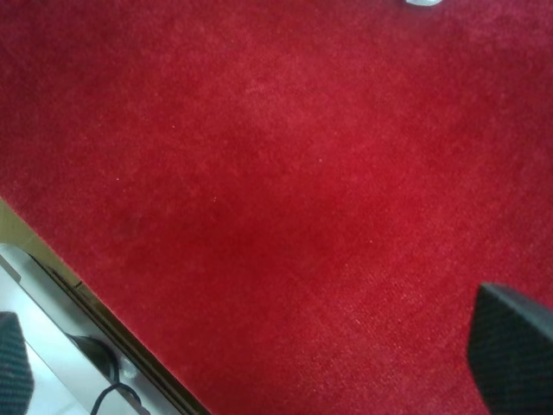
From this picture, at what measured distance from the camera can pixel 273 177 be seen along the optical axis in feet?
1.170

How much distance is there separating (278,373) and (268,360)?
0.033ft

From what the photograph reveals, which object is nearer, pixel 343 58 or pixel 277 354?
pixel 277 354

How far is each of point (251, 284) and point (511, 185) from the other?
182 millimetres

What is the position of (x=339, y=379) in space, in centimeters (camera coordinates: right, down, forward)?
(3.4, 9.5, 31.5)

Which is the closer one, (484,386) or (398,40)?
(484,386)

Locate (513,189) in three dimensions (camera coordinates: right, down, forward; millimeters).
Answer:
(152, -19, 351)

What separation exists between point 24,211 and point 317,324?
8.06 inches

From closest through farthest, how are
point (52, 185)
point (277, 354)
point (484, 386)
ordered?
point (484, 386), point (277, 354), point (52, 185)

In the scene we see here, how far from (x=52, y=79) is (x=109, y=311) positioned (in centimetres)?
17.6

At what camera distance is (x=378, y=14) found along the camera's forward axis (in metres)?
0.397

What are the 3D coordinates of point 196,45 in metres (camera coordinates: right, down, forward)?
(-0.062, -0.127, 0.391)

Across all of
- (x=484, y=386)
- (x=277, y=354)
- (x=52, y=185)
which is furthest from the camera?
(x=52, y=185)

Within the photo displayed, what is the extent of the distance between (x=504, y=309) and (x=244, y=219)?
253 mm

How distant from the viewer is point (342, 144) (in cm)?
36.4

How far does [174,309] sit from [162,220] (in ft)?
0.197

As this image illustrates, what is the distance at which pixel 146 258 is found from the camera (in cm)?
34.1

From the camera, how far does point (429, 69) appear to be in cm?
38.1

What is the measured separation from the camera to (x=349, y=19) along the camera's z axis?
0.396 metres

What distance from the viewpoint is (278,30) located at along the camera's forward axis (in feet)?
1.293

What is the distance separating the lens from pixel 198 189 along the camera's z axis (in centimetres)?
35.5

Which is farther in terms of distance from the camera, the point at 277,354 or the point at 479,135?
the point at 479,135

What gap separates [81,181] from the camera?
35.8cm
